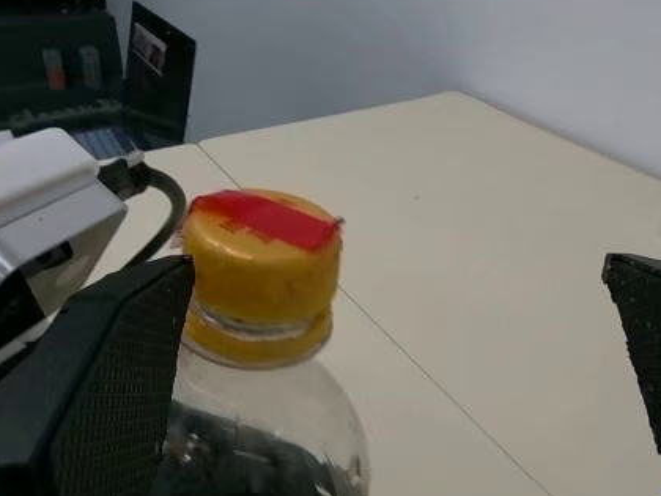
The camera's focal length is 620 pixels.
(1) Can you see whether point 542,471 or the yellow-and-red cap at pixel 263,265 is farther from the camera?
Solution: point 542,471
(2) Which is at less depth: point 44,260 or point 488,430?
Solution: point 44,260
(3) Of point 68,188 and point 77,405, which is a longer way from the camera?
Solution: point 68,188
(4) Is distance camera to point 175,265 smaller than 7 cm?
Solution: No
(5) Tell me how far into the scene point 642,227 sits, measured from the camera. Report lengths in cm. Digits only.
Solution: 53.1
(6) what is distance between the yellow-and-red cap at pixel 263,265 and point 175,265
Report lengths in cm. Digits only.
Solution: 1.6
